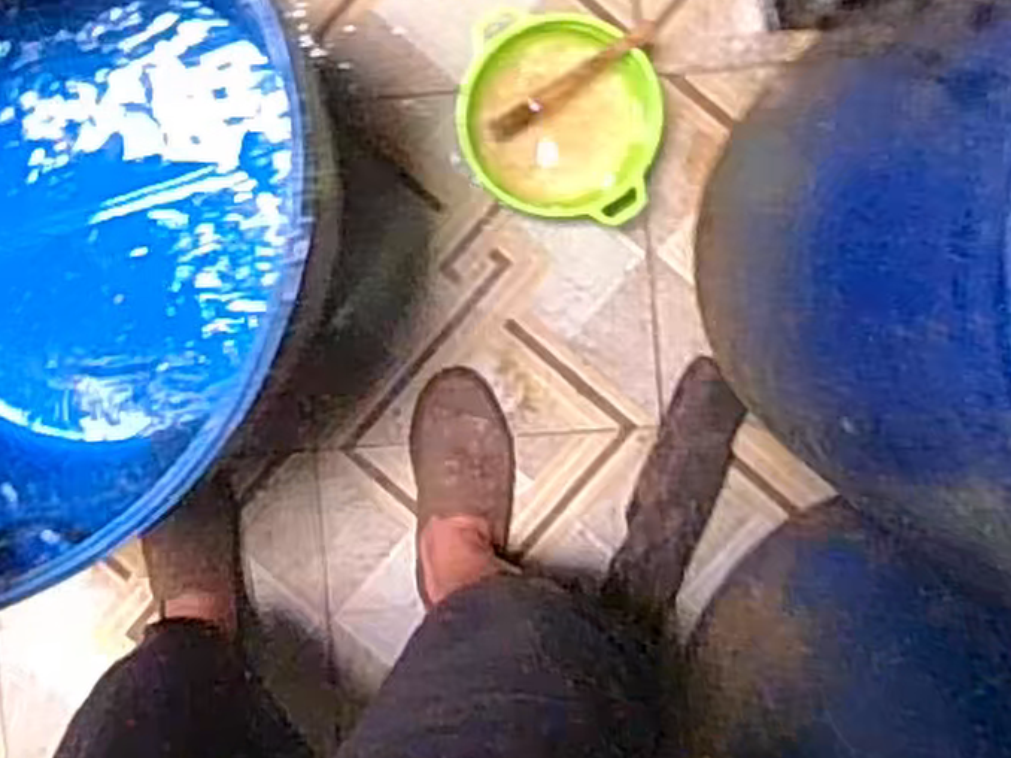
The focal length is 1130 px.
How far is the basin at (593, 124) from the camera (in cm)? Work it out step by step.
Endpoints: (560, 11), (560, 221)
Real size ≈ 23.2 cm
Size in the image = 221 − 11 = 210 px
Depth = focal length × real size / size in the image = 1130 × 23.2 / 210 = 124.8 cm
